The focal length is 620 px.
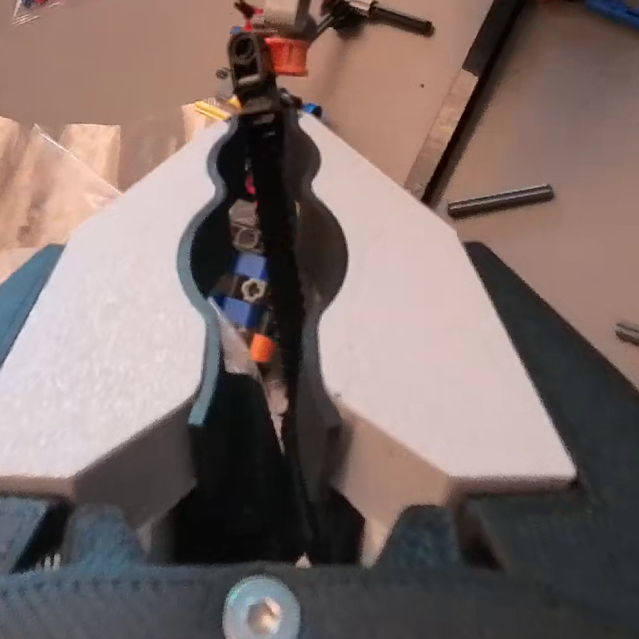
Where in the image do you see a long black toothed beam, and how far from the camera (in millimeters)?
[252,68], 126 millimeters

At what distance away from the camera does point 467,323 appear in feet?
0.278

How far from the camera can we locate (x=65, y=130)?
0.962 ft

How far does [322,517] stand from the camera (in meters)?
0.113

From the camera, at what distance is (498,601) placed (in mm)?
58

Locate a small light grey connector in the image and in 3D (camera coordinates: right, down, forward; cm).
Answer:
(282, 8), at (-0.8, -6.8, 12.4)

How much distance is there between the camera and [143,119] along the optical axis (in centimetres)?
27.2
